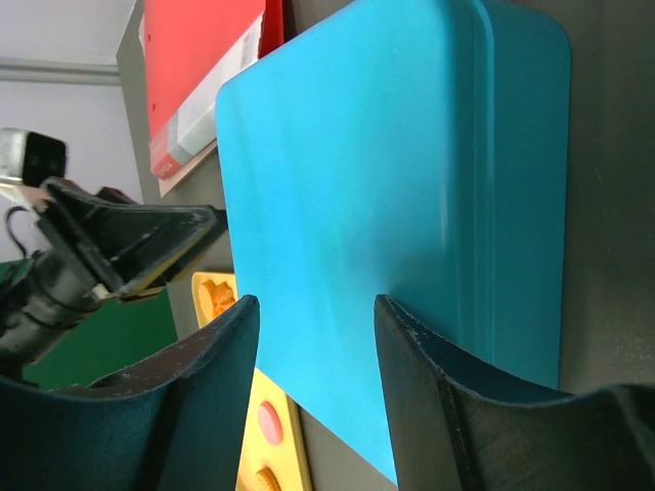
How far from the camera would you say the spot at pixel (299, 332) is?
20.7 centimeters.
Which is further off, the spot at pixel (129, 222) or the spot at pixel (306, 130)?
The spot at pixel (129, 222).
For the spot at pixel (378, 158) and the spot at pixel (35, 116), which is farther from the camera?
The spot at pixel (35, 116).
Tell me the distance between the spot at pixel (299, 332) and the spot at pixel (111, 175).
71.9 centimeters.
If you measured from the camera, would the spot at pixel (453, 269) or the spot at pixel (111, 175) be closer?
The spot at pixel (453, 269).
dist the spot at pixel (35, 116) to the spot at pixel (453, 269)?
83.8 centimeters.
